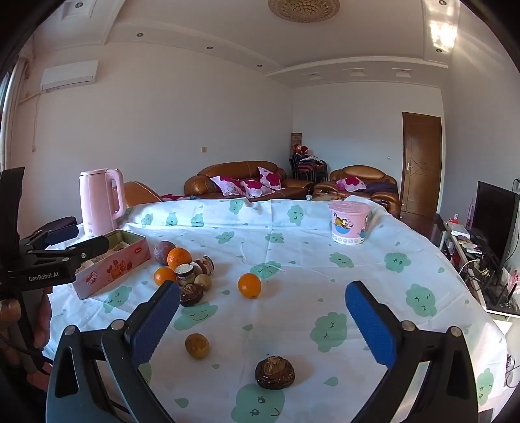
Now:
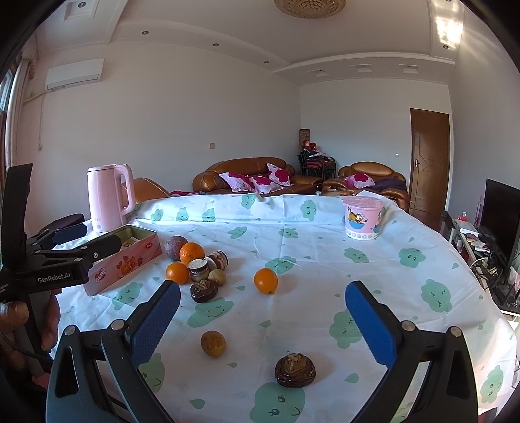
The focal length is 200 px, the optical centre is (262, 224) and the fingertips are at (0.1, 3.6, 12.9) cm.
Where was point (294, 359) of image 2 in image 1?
[273, 362]
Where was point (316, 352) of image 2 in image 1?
[297, 355]
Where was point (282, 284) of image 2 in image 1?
[266, 289]
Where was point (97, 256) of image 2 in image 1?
[85, 257]
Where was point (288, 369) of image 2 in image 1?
[267, 371]
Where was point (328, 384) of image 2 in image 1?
[308, 387]
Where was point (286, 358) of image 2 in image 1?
[265, 360]
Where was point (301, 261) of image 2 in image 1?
[286, 266]
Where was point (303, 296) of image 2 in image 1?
[286, 300]
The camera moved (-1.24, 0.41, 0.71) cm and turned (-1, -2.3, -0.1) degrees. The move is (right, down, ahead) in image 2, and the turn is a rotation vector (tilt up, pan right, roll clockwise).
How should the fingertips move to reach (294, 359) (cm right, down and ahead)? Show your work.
In image 1: (273, 362)
Lens distortion: too large to triangulate
Depth: about 14.9 cm
Right of the camera: about 2.9 cm
Down from the camera: about 12.3 cm
Offset = (right, down, depth) - fingertips = (2.9, 12.3, 14.9) - (0.1, 3.6, 12.9) = (2.8, 8.7, 2.0) cm
Would closing now pinch that exact spot? no
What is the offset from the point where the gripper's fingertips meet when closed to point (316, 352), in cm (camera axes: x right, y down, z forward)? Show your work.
In image 1: (297, 355)
Lens distortion: too large to triangulate
Depth: about 17.4 cm
Right of the camera: about 5.7 cm
Down from the camera: about 13.5 cm
Offset = (right, down, depth) - fingertips = (5.7, 13.5, 17.4) - (0.1, 3.6, 12.9) = (5.6, 9.9, 4.5) cm
Would closing now pinch that exact spot? no
